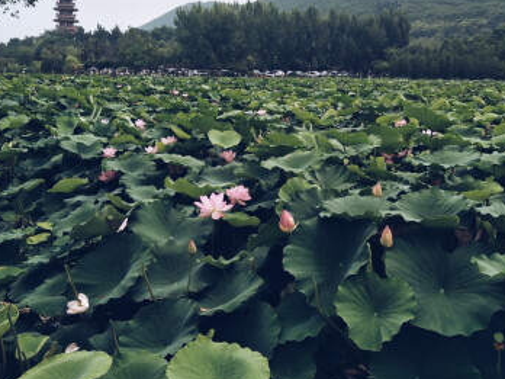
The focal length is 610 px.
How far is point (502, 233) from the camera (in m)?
2.964
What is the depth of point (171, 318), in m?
2.749
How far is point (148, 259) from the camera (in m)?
3.049
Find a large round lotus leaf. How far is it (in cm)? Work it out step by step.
Location: (446, 286)
Edges: (389, 249), (489, 318)
Span in the image = sqrt((489 - 389)**2 + (318 - 249)**2) = 121 px
Actual span ~ 50.1 cm
Depth = focal length * actual span / span in the image = 610 * 50.1 / 121 = 252.6 cm
